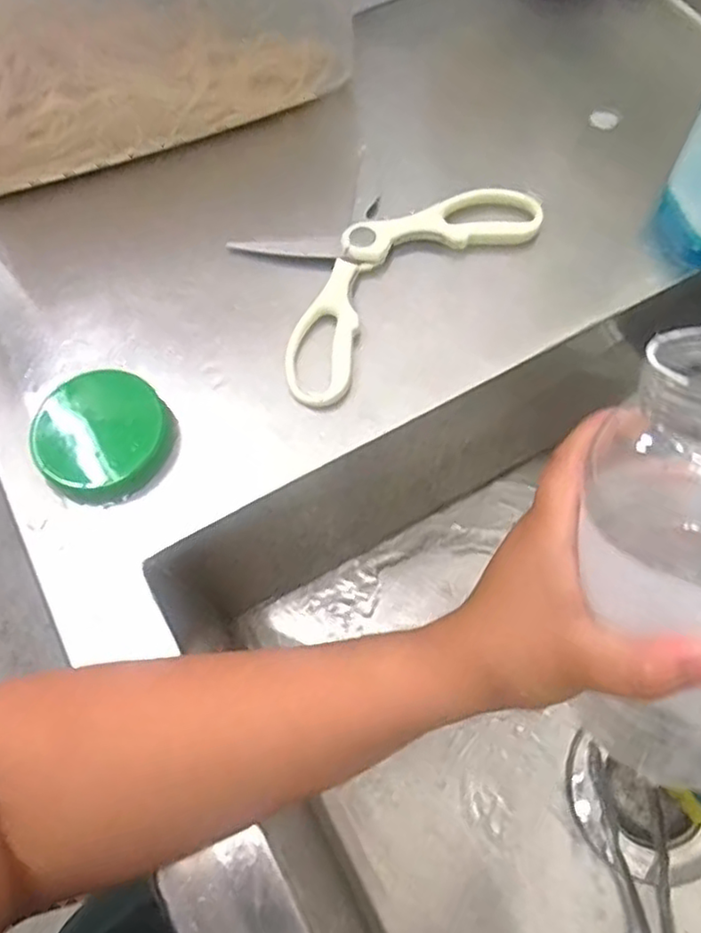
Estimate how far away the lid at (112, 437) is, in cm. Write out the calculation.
Opposite edges: (29, 435), (177, 435)
Physical size across the line of sight ≈ 8.1 cm
Size in pixels = 177 - 29 = 148 px
Focal length ≈ 680 px
Distance = focal length · physical size / size in pixels = 680 · 8.1 / 148 = 37.2 cm
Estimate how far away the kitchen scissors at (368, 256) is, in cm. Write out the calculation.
Opposite edges: (294, 397), (535, 196)
Physical size across the line of sight ≈ 18.8 cm
Size in pixels = √((535 - 294)² + (397 - 196)²) = 314 px
Distance = focal length · physical size / size in pixels = 680 · 18.8 / 314 = 40.7 cm
